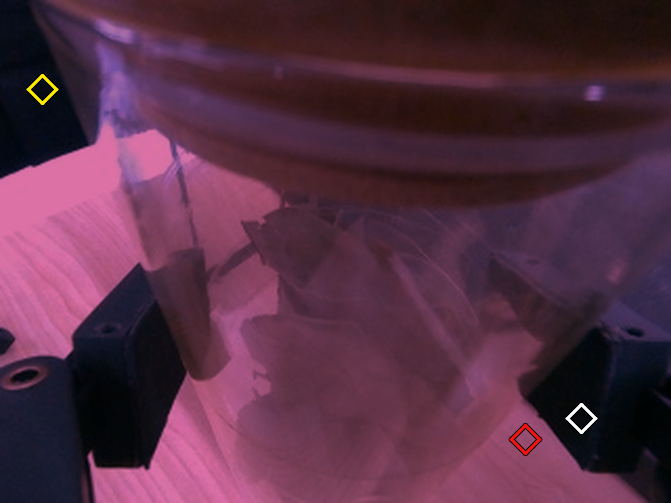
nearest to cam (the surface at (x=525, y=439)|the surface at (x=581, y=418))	the surface at (x=581, y=418)
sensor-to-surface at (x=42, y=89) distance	39.7 inches
